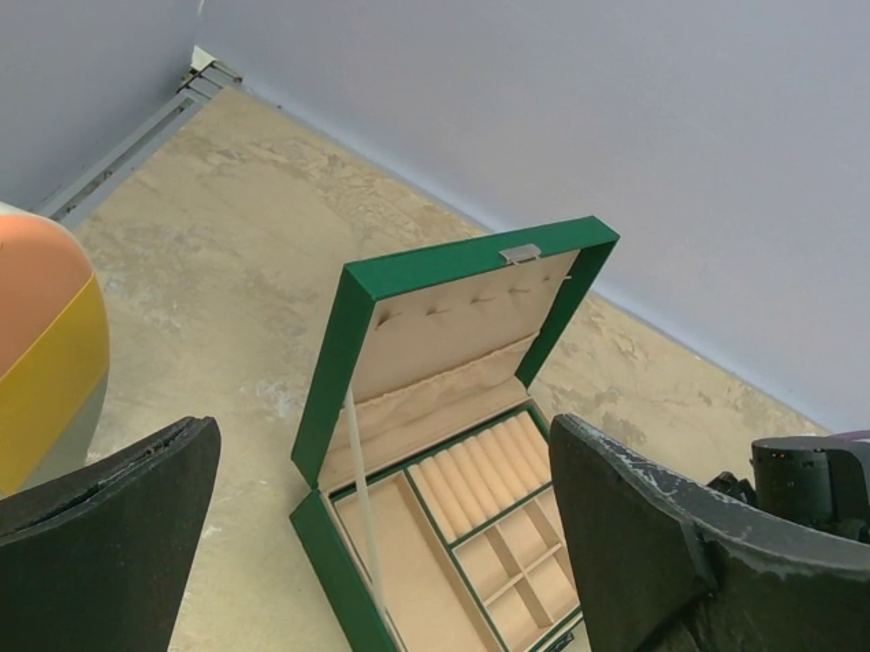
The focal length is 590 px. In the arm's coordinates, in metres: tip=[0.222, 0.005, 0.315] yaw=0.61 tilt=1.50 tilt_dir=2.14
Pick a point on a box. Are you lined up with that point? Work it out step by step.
Box: pixel (453, 310)
Where the gripper would land, going straight down: (192, 641)
Gap right in the picture ≈ 0.104 m
Gap up in the picture ≈ 0.178 m
Picture right, in the arm's axes = (cos(yaw), sin(yaw)) = (cos(0.61), sin(0.61)) = (0.820, 0.573)
Picture up, in the arm's axes = (-sin(yaw), cos(yaw)) = (-0.573, 0.820)
Move = gap right * picture right + gap up * picture up = 0.104 * (0.820, 0.573) + 0.178 * (-0.573, 0.820) = (-0.017, 0.206) m
Target = tip + move = (0.222, 0.005) + (-0.017, 0.206) = (0.205, 0.211) m
Length of the move = sqrt((-0.017)^2 + 0.206^2) = 0.207 m
Lined up (within 0.02 m)? 0.207 >= 0.02, so no
